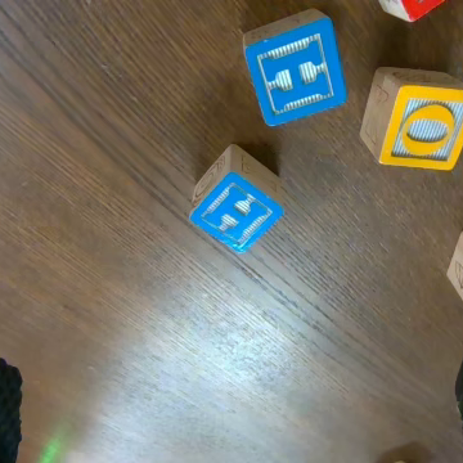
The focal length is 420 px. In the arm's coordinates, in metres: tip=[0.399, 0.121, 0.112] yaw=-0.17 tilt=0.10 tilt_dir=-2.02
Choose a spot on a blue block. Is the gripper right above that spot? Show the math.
Blue block: at (238, 212)
Where the gripper would land: (231, 198)
Gap right in the image ≈ 0.003 m
Gap up in the image ≈ -0.007 m
Image right, in the arm's axes = (cos(yaw), sin(yaw)) = (cos(-0.17), sin(-0.17)) = (0.986, -0.169)
Image up, in the arm's axes = (-sin(yaw), cos(yaw)) = (0.169, 0.986)
Move = gap right × image right + gap up × image up = 0.003 × (0.986, -0.169) + (-0.007) × (0.169, 0.986) = (0.002, -0.007) m
Goal = tip + move = (0.399, 0.121) + (0.002, -0.007) = (0.401, 0.114) m
Length of the move = √(0.002² + (-0.007)²) = 0.007 m
Lined up (within 0.02 m)? 0.007 < 0.02, so yes
